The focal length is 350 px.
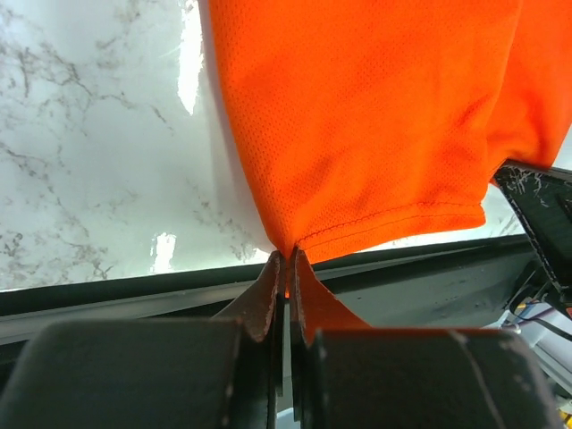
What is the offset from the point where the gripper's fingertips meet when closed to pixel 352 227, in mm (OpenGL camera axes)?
(30, 13, -12)

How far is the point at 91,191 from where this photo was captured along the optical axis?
10.7 centimetres

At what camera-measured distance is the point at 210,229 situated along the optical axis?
13.8cm

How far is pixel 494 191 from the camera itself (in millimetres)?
243

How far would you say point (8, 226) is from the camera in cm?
10.0

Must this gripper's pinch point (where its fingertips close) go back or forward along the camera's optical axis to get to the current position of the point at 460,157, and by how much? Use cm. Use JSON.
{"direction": "forward", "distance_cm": 2.0}

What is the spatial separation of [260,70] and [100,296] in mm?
102

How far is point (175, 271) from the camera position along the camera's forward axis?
0.141 m

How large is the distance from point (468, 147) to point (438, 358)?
0.526 ft

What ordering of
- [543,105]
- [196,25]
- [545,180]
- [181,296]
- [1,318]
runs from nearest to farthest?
[196,25]
[1,318]
[181,296]
[543,105]
[545,180]

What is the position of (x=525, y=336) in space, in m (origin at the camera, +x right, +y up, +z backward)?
(0.422, -0.218, -0.625)

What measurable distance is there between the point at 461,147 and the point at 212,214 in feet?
0.397

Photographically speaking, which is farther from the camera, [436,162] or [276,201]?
[436,162]

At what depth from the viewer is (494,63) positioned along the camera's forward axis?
147 millimetres

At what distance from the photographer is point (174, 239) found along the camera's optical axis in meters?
0.132

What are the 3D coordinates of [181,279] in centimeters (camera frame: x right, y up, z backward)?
(-4.6, -2.7, -14.8)

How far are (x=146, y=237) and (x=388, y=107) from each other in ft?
0.348

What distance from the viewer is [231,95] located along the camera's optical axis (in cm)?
10.8

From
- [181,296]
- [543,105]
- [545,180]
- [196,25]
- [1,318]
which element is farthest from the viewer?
[545,180]

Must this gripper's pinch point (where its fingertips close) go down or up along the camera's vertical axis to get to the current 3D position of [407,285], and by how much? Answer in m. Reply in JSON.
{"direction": "down", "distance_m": 0.032}

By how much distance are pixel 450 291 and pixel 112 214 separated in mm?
282

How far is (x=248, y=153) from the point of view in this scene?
12.0 cm

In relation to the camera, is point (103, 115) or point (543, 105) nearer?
point (103, 115)

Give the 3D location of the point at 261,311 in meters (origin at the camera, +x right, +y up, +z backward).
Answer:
(-0.007, -0.023, -0.084)

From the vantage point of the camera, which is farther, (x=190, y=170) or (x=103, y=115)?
(x=190, y=170)

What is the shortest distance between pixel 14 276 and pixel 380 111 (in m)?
0.141

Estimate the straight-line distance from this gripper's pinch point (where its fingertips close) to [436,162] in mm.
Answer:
87
